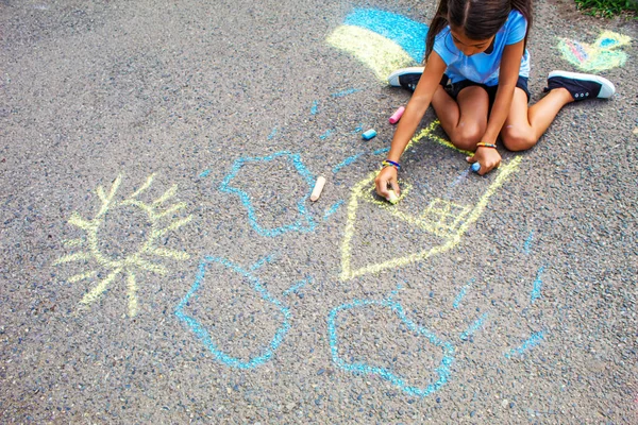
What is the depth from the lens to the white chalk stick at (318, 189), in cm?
259.0
